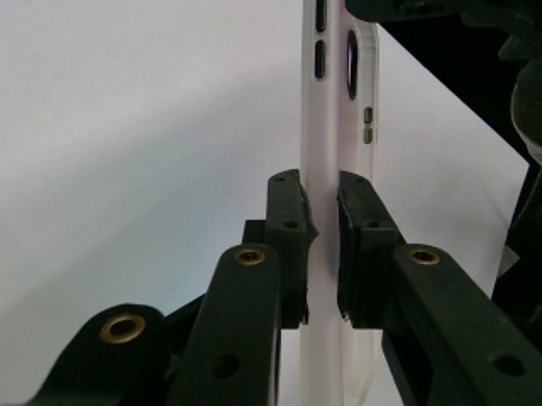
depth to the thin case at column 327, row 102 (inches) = 4.2
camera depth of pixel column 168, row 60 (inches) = 11.7
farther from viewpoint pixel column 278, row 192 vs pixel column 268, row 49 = pixel column 268, row 49
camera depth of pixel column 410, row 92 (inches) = 17.7
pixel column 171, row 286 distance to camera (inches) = 8.3
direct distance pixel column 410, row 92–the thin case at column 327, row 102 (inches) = 15.5
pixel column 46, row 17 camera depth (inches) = 10.5
